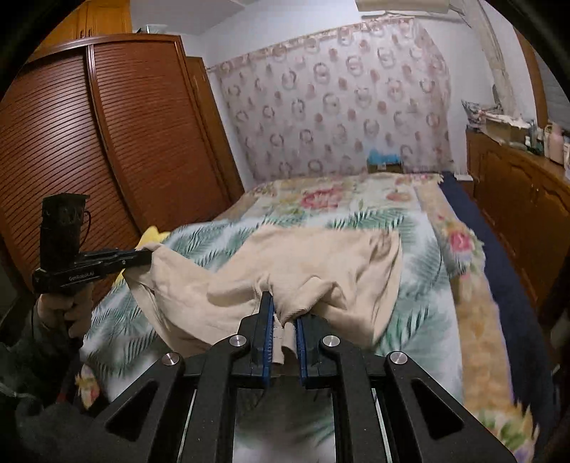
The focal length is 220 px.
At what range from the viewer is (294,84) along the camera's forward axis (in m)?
1.701

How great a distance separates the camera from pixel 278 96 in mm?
1812

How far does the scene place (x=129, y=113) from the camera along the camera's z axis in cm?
76.8

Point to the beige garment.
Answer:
[314,256]

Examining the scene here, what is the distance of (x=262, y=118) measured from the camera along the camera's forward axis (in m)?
1.996

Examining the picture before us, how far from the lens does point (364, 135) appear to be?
1766 millimetres

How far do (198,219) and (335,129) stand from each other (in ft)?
4.794

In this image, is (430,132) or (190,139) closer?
(190,139)

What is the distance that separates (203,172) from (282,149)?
1.072 m

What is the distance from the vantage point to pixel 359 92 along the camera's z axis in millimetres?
1558

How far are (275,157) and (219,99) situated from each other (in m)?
0.939

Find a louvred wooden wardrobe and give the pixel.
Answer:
[89, 142]

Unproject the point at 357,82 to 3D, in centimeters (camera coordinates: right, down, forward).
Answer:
(65.9, -141.6, 150.9)

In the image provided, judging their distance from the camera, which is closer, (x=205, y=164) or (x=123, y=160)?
(x=123, y=160)

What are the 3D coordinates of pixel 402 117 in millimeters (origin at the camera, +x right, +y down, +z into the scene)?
(1067, -1111, 1535)

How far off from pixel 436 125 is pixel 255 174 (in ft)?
6.431

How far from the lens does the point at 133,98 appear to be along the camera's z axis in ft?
2.502

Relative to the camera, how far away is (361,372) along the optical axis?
62mm

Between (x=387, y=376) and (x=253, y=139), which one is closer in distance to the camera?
(x=387, y=376)
